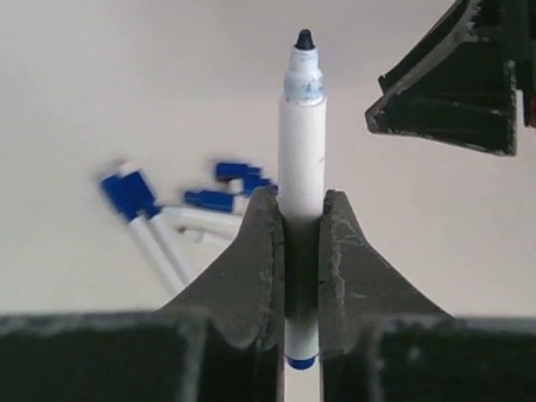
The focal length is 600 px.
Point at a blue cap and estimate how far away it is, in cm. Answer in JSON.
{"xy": [204, 198], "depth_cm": 41.2}
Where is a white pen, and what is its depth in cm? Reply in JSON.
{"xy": [303, 101], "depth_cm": 10.7}
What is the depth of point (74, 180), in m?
0.394
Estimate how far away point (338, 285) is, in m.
0.086
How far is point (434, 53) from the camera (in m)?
0.294
